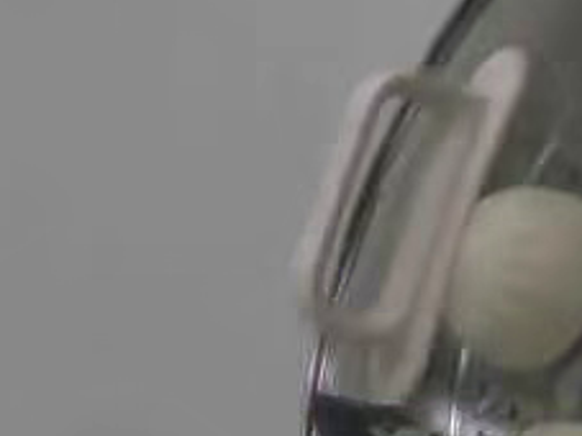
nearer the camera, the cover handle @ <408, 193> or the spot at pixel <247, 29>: the cover handle @ <408, 193>
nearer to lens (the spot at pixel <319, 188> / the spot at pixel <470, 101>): the spot at pixel <470, 101>
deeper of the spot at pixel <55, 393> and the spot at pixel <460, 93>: the spot at pixel <55, 393>
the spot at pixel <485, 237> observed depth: 376mm
